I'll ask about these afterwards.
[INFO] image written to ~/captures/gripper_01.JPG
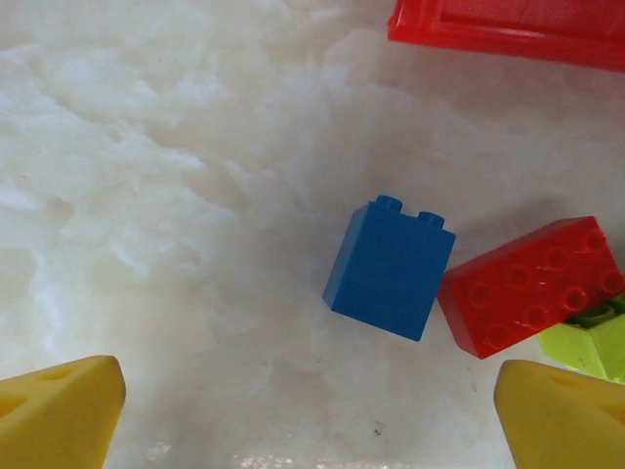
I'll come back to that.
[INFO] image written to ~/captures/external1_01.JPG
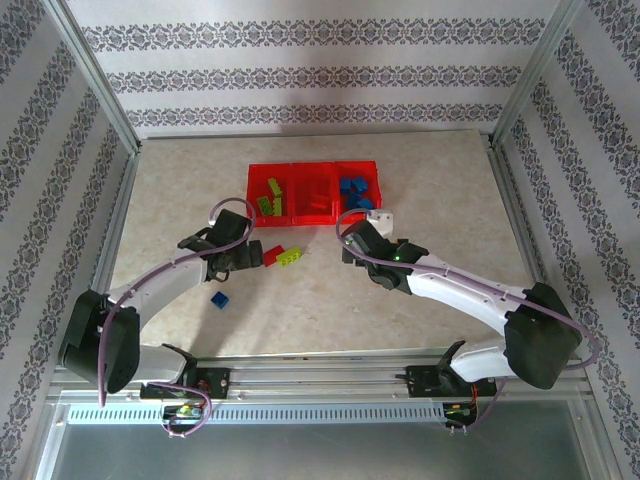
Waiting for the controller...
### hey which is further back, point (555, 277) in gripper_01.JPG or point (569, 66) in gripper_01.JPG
The more distant is point (569, 66) in gripper_01.JPG.

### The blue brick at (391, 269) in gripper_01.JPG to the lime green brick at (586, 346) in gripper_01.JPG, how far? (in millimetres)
Around 78 mm, point to point.

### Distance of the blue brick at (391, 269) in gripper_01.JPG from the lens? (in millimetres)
128 mm or so.

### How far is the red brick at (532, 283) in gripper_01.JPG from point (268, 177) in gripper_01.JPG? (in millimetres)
Best guess: 109 mm.

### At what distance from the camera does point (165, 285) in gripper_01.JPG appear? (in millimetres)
Approximately 154 mm.

